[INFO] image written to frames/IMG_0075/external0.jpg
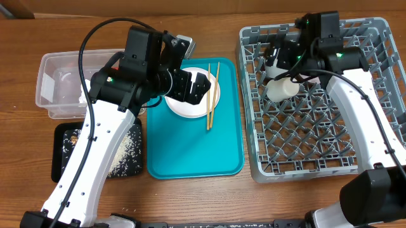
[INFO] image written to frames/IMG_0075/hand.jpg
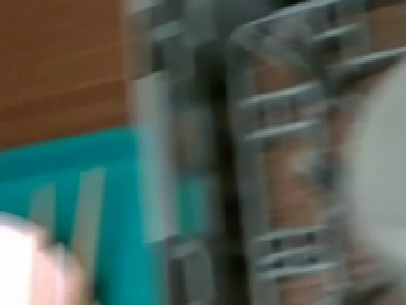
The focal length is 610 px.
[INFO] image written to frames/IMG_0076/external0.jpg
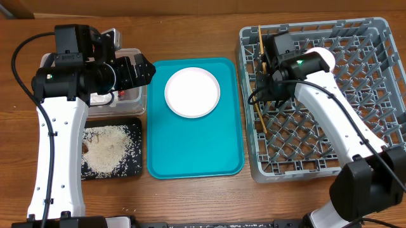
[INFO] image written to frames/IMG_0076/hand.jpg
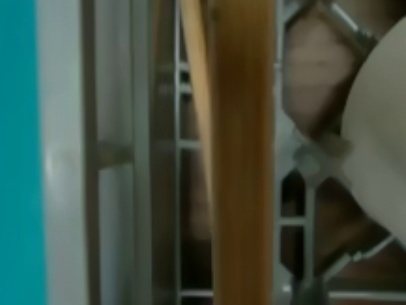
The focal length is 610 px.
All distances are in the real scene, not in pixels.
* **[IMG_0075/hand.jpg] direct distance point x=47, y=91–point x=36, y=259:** 4.3 in.
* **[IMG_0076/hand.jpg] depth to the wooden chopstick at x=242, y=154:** 2.8 in.
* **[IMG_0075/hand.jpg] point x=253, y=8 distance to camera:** 12.2 in.
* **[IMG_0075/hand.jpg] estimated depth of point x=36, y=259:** 14.2 in.
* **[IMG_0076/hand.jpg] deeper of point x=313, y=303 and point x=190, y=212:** Point x=190, y=212.
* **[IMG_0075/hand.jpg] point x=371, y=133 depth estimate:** 8.6 in.
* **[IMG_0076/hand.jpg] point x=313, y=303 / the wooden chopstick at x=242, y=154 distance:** 5.2 in.
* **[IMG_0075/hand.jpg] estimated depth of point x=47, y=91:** 15.8 in.
